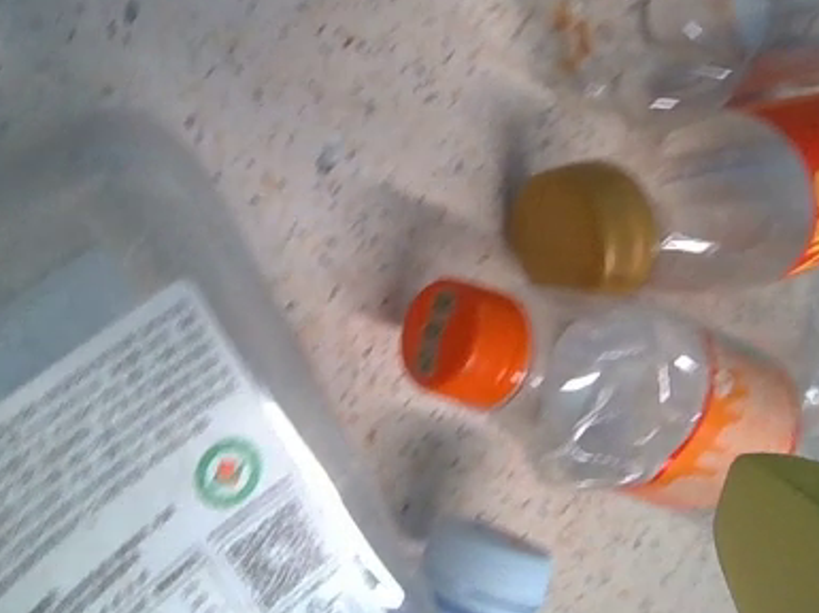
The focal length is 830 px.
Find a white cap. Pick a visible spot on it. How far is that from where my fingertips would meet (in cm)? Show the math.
Where the fingertips would meet: at (304, 492), depth: about 9.3 cm
White cap: at (490, 573), depth: about 20.5 cm
Forward = object depth - fingertip depth = 20.5 - 9.3 = 11.2 cm
Right of the fingertips: about 4.8 cm
Down from the fingertips: about 6.2 cm
Total distance = sqrt(forward^2 + right^2 + down^2) = sqrt(11.2^2 + 4.8^2 + 6.2^2) = 13.7 cm
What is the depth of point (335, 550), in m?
0.16
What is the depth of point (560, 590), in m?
0.27
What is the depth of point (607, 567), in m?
0.28
